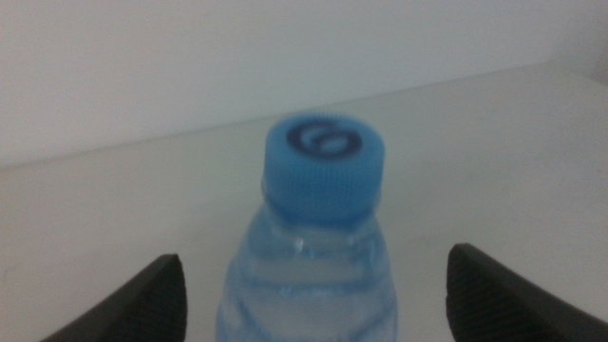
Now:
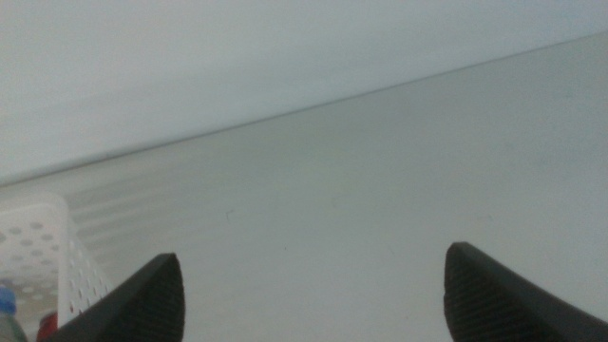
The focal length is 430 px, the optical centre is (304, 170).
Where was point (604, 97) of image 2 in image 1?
[497, 119]
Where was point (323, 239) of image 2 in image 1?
hidden
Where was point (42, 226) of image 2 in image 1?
out of view
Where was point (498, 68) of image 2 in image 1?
[382, 99]
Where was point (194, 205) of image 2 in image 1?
out of view
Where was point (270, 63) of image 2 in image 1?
[89, 51]
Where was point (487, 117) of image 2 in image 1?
[380, 137]
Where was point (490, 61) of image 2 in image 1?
[373, 93]
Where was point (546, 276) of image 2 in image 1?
hidden
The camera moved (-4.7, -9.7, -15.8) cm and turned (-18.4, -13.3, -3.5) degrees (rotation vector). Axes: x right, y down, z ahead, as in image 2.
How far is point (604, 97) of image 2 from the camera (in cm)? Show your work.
Same point in image 1: (497, 119)
Lens distortion: small
Without the rotation = (497, 119) rotated by (18.4, 13.3, 3.5) degrees = (672, -35)
Shift in y = -35 − 97 = -132 px
Pixels from centre = -35 − 170 = -205 px
Depth = (focal length × move down − pixels from centre × move ahead) / shift = (430 × (-9.7) − (-205) × (-15.8)) / (-132) = (-4171 − 3239) / (-132) = -7410 / (-132) = 56.1 cm
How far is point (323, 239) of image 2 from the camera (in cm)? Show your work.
Same point in image 1: hidden, so can't triangulate
Estimated depth ≈ 45.3 cm
